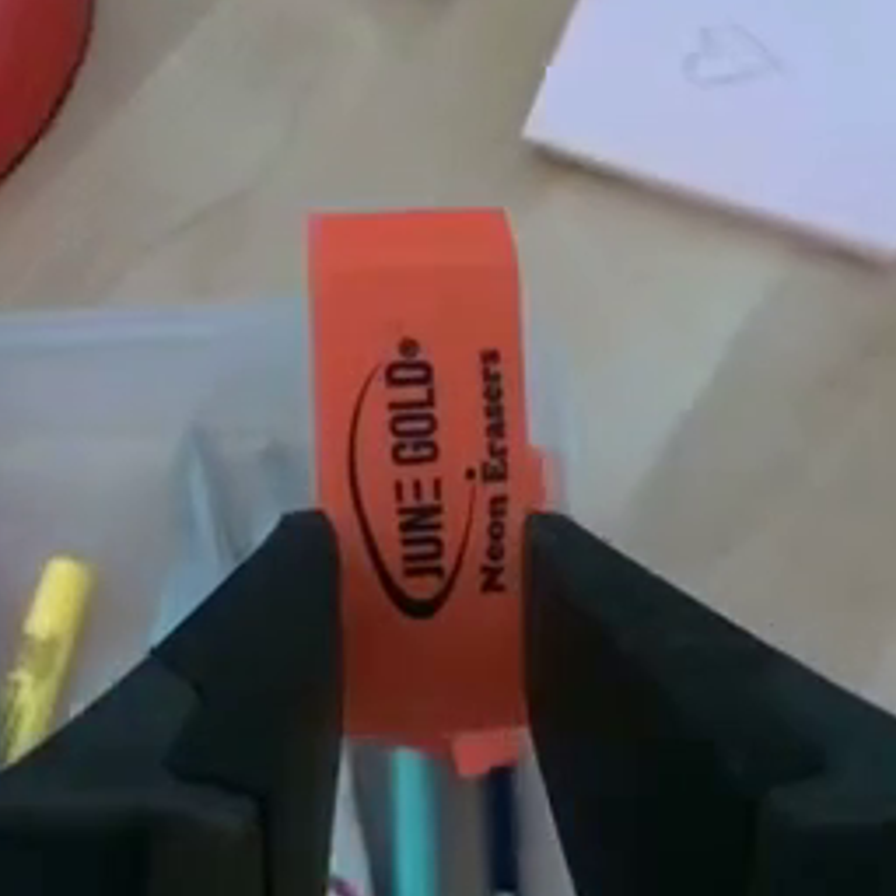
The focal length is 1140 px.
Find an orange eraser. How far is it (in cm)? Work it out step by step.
Pixel: (428, 467)
Edges: (416, 214), (441, 739)
Size in pixels = sqrt((441 - 416)**2 + (739 - 214)**2) = 526 px
Real size ~ 4.8 cm
Depth = focal length * real size / size in pixels = 1140 * 4.8 / 526 = 10.4 cm
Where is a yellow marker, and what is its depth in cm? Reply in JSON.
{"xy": [61, 593], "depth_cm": 19.5}
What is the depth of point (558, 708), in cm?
9.0
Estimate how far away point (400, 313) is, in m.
0.105
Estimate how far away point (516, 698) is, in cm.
10.1
